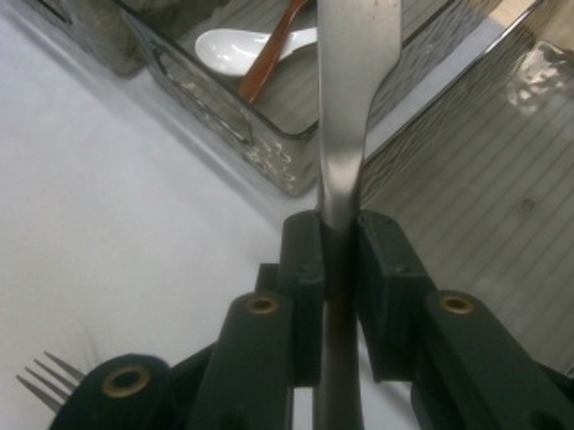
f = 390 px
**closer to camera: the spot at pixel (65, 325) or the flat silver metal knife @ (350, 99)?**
flat silver metal knife @ (350, 99)

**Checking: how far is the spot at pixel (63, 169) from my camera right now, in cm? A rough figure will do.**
27

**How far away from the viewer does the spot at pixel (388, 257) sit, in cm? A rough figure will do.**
8

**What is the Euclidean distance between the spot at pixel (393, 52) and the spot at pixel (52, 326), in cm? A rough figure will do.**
24

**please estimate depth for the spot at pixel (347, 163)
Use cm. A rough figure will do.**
9

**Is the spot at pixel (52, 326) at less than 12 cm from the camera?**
No.

